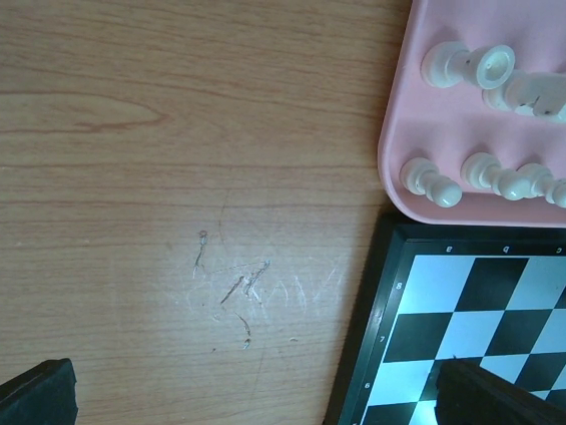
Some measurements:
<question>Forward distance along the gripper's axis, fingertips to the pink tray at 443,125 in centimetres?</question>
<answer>10</answer>
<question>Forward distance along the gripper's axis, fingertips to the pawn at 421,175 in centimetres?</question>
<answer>9</answer>
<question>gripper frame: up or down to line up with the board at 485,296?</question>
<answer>down</answer>
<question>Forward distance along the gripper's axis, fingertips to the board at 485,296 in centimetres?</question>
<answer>10</answer>
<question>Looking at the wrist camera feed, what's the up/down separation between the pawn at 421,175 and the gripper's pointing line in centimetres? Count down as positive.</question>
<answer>-3</answer>
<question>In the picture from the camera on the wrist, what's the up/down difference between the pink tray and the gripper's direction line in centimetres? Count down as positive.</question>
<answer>-5</answer>
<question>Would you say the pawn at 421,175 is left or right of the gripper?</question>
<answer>right</answer>
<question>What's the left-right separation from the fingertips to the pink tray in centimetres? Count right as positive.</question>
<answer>+8</answer>
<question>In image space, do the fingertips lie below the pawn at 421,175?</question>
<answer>yes</answer>
